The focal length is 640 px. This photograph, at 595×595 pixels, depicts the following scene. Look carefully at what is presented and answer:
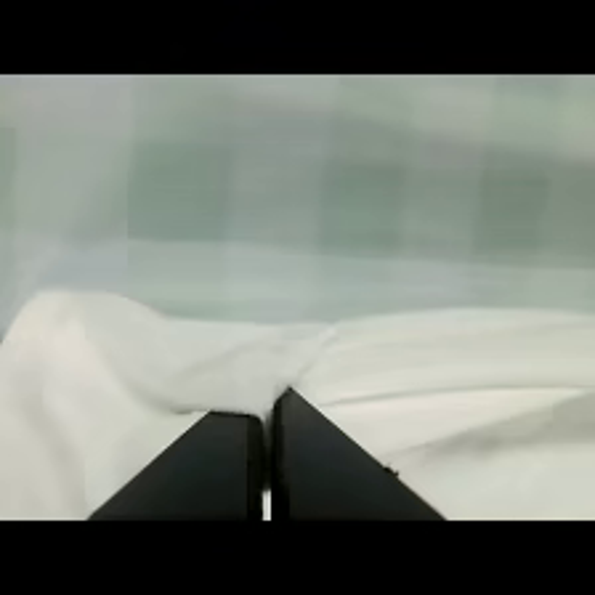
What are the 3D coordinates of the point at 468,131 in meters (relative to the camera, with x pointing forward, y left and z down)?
(0.279, -0.084, -0.077)

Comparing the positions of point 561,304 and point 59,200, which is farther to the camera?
point 561,304

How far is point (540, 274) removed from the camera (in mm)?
315

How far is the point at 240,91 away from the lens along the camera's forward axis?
0.787 ft

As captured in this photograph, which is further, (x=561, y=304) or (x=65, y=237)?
(x=561, y=304)

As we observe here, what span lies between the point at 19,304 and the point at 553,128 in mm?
243

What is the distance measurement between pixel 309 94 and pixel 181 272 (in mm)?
86

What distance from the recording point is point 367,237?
280 mm

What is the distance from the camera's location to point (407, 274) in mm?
290

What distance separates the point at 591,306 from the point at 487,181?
0.095m

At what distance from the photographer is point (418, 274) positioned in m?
0.291

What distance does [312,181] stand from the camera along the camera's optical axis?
0.852 feet

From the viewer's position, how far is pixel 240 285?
26.4cm

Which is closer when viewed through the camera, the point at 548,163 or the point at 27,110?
the point at 27,110

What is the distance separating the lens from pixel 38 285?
0.778 ft

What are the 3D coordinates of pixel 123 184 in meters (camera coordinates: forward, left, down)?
(0.234, 0.056, -0.045)

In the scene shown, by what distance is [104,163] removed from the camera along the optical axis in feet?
0.755

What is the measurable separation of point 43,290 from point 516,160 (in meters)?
0.213

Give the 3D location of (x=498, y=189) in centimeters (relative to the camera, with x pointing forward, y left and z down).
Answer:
(29.7, -10.3, -5.5)

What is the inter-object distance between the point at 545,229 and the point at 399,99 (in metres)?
0.107

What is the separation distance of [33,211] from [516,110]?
0.209m
